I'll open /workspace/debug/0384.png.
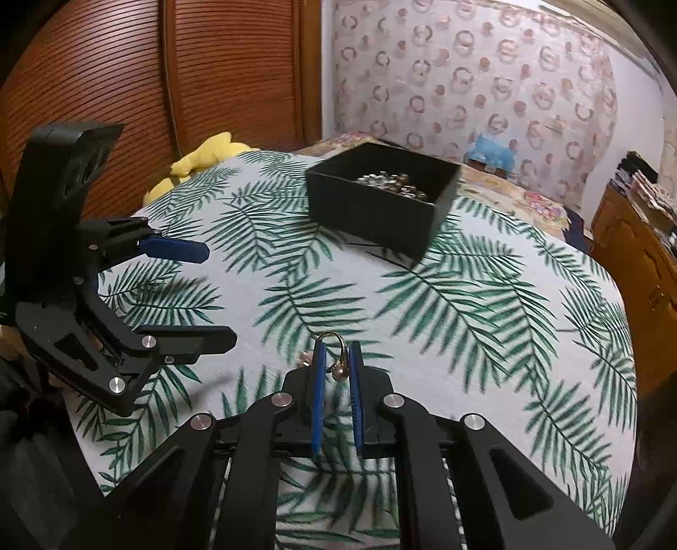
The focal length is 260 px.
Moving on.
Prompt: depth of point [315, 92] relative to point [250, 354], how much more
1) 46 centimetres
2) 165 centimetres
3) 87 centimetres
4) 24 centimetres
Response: 2

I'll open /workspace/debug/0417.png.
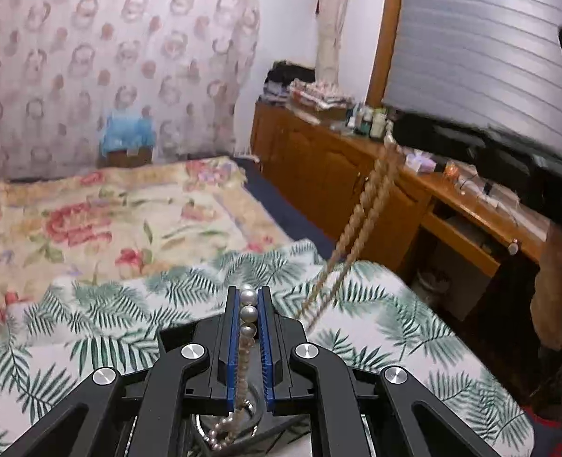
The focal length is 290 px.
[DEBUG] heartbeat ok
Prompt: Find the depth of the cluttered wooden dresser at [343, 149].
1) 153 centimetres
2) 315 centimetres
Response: 1

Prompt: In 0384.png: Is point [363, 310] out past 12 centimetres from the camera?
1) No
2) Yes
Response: 2

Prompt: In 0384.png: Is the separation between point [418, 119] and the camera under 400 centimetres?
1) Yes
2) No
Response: 1

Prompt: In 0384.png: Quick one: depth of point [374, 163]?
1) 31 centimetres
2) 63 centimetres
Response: 1

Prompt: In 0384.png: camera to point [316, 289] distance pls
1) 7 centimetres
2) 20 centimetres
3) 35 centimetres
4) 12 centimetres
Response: 2

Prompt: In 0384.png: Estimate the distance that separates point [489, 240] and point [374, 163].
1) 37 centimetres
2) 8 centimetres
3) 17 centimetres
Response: 3

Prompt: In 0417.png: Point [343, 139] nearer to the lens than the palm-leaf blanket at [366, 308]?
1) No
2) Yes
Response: 1

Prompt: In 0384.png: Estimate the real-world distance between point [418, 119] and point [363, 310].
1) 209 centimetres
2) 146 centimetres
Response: 1

